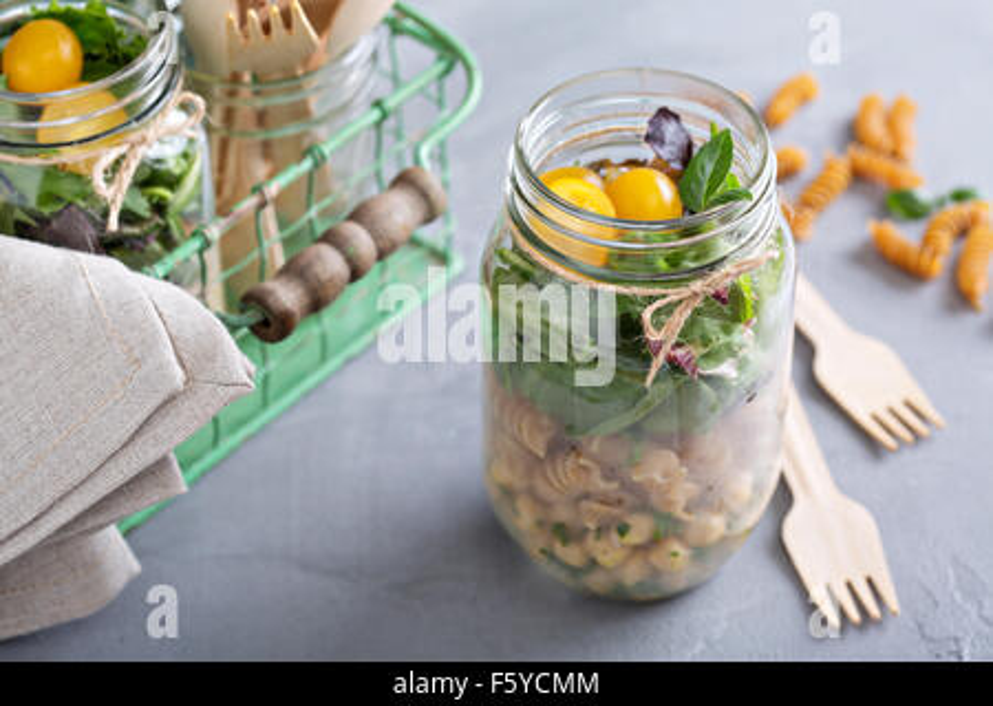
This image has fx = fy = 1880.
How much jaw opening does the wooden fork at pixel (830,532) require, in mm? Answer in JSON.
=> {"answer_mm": 26}
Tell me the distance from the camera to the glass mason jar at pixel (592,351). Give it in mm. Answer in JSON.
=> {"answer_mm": 463}
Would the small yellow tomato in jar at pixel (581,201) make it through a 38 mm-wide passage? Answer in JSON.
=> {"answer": true}
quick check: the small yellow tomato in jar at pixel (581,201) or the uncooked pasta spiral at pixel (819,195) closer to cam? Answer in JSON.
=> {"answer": "small yellow tomato in jar"}
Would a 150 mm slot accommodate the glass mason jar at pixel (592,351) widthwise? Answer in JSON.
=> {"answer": true}
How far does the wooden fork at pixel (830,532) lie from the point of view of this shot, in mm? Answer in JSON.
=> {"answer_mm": 543}
